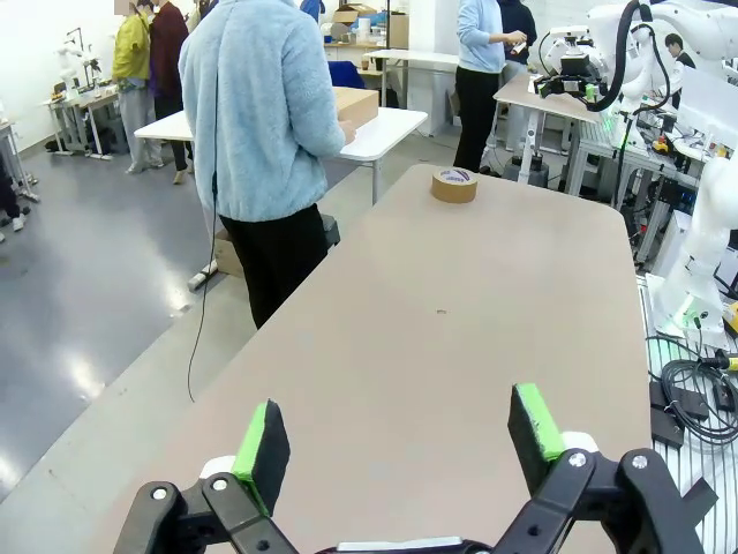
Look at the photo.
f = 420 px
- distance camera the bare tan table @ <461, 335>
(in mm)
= 616
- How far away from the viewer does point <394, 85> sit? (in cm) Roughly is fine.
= 381
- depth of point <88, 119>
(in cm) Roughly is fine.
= 366
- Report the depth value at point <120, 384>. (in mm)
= 1559
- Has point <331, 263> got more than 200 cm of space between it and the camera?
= No.
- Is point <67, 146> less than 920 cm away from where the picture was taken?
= Yes.
